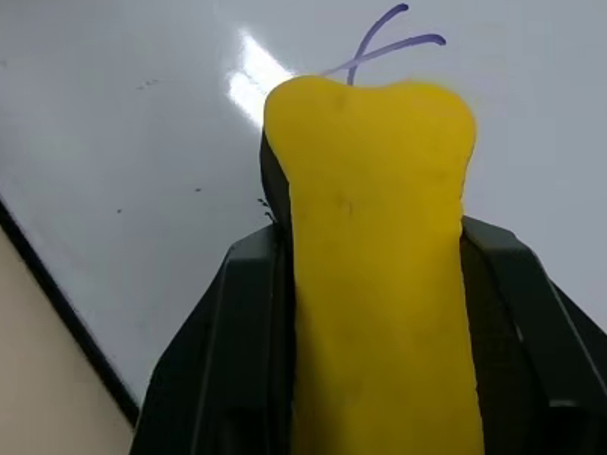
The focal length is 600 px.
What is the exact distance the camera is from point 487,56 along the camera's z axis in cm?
15.8

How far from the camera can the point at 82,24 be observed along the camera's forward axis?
178 millimetres

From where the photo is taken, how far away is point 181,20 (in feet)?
0.57

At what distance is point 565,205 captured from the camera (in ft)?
0.49

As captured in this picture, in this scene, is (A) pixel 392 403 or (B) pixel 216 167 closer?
(A) pixel 392 403

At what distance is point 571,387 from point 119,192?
0.437 feet

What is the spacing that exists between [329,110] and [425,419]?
48 mm

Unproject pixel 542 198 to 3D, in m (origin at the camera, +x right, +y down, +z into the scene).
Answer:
(0.061, -0.008, 0.151)

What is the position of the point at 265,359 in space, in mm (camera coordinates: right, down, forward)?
(-4, 14, 66)

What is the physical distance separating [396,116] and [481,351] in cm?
3.8

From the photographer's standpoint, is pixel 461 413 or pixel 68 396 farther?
pixel 68 396

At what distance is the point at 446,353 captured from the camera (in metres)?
0.08

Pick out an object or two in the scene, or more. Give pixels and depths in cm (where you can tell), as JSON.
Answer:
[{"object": "eraser", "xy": [378, 280], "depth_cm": 8.4}, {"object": "whiteboard", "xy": [586, 54]}]

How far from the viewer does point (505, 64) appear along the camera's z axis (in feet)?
0.52

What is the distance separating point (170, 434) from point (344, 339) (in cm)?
2.8

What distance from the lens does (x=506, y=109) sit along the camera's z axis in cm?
15.5

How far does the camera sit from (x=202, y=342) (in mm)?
71
